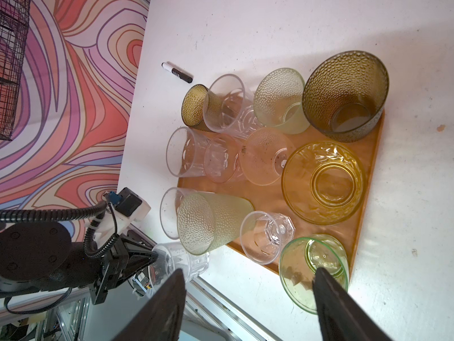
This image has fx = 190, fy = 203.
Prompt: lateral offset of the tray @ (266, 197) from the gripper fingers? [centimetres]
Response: right: 3.7 centimetres

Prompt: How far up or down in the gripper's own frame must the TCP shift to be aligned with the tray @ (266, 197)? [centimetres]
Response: down: 10.1 centimetres

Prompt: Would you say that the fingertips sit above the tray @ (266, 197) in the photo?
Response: no

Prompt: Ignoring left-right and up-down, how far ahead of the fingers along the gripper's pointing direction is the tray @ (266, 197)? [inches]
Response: 8.4 inches

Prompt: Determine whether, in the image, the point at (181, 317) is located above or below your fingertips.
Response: below

